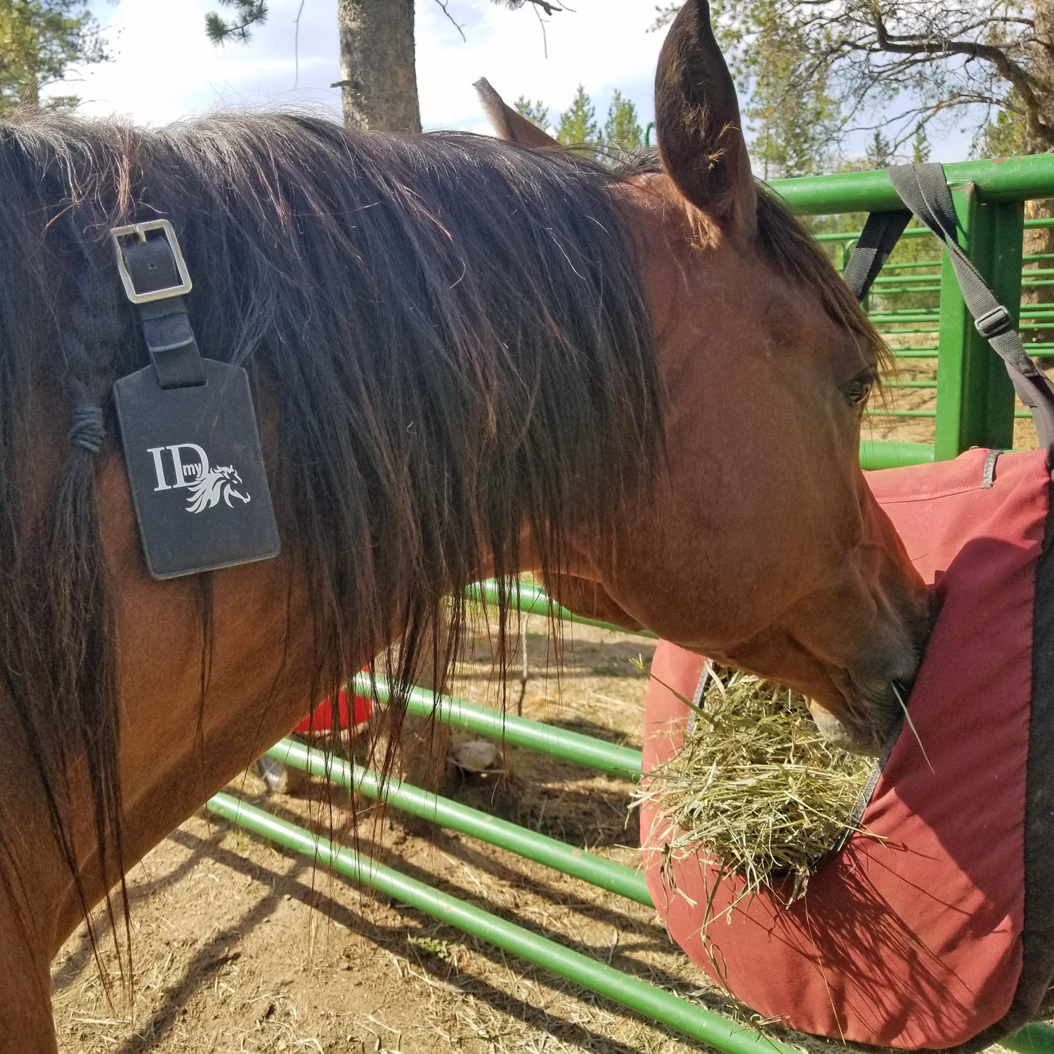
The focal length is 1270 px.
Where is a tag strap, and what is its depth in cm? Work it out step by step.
Pixel: (159, 299)
Edges: (138, 223), (185, 386)
Span in pixels = sqrt((185 - 138)^2 + (386 - 223)^2) = 170 px
Real span: about 9.7 cm
Distance = focal length * real span / span in pixels = 1270 * 9.7 / 170 = 72.5 cm
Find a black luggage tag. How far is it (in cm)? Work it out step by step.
Pixel: (187, 429)
Edges: (143, 223), (216, 565)
Span in pixels = sqrt((216 - 143)^2 + (565 - 223)^2) = 350 px
Real span: about 20.0 cm
Distance = focal length * real span / span in pixels = 1270 * 20.0 / 350 = 72.6 cm
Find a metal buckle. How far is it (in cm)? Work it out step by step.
Pixel: (172, 249)
Edges: (133, 223), (168, 296)
Span in pixels = sqrt((168 - 133)^2 + (296 - 223)^2) = 81 px
Real span: about 4.7 cm
Distance = focal length * real span / span in pixels = 1270 * 4.7 / 81 = 73.7 cm
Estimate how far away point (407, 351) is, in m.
0.793
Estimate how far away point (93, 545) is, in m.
0.711
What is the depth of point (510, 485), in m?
0.842
